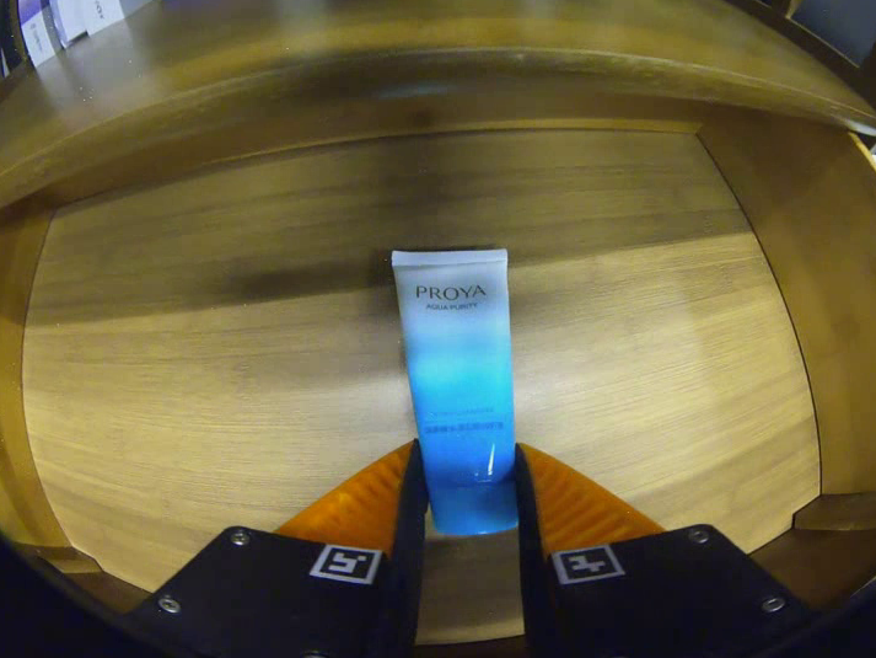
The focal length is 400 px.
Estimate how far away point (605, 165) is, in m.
0.232
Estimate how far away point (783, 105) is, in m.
0.096
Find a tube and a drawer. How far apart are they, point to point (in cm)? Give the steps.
Tube: pixel (458, 374), depth ≈ 12.4 cm
Drawer: pixel (161, 374), depth ≈ 15.3 cm
Gap across the image ≈ 15.2 cm
Depth gap = 15.3 − 12.4 = 2.9 cm
Total distance = √(gap across the image² + depth gap²) = √(15.2² + 2.9²) = 15.5 cm
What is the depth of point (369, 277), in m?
0.186
